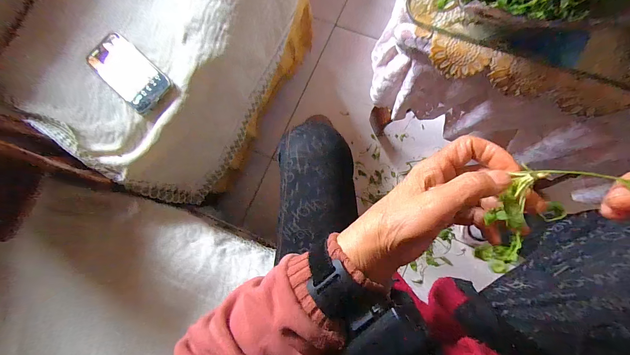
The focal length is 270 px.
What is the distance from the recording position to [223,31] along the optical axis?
1.647 ft

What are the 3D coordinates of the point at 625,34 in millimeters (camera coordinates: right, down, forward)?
(358, -165, 310)

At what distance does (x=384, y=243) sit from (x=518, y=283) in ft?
1.085

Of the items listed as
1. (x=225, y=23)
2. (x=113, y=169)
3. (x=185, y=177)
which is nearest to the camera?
(x=113, y=169)

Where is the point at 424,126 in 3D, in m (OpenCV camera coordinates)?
(0.327, -0.152, 0.806)

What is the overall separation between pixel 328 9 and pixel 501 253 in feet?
3.387

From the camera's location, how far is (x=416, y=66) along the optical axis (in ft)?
1.375

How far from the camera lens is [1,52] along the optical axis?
54.7cm

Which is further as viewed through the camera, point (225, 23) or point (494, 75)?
point (225, 23)

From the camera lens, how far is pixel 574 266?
0.358 m

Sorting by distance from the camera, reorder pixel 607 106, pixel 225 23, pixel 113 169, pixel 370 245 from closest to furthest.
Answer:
pixel 370 245
pixel 607 106
pixel 113 169
pixel 225 23

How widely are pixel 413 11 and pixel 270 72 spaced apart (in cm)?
33.9

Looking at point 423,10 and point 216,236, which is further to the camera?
point 216,236

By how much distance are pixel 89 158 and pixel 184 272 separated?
0.251 m

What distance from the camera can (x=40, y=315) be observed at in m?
0.512

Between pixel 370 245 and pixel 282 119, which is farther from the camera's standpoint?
pixel 282 119

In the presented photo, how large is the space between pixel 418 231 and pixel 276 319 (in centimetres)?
12.6

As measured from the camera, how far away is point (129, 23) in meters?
0.505

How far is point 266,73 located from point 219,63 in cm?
12.4

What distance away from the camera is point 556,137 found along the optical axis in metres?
0.435

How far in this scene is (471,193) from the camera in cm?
18.0

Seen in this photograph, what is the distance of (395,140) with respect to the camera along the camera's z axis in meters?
0.823

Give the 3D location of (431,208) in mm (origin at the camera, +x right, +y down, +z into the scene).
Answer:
(80, 21, 185)
